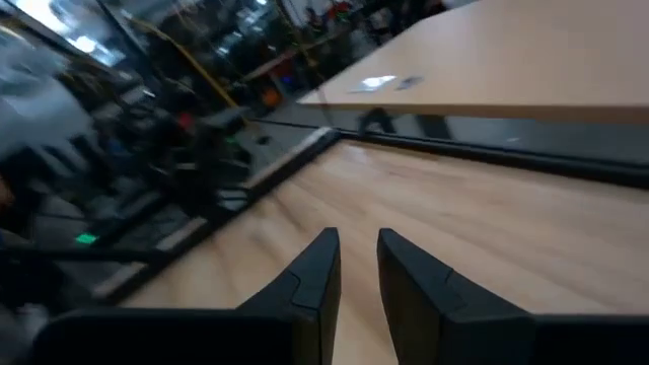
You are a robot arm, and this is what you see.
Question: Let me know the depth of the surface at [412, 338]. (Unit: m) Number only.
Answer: 0.072

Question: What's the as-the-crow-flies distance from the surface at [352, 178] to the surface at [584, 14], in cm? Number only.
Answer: 54.1

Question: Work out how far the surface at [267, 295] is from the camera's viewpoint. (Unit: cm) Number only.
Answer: 6.3

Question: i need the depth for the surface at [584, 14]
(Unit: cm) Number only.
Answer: 61.7

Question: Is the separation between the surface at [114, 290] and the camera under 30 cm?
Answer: No

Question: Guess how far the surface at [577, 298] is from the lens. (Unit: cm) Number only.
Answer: 26.2

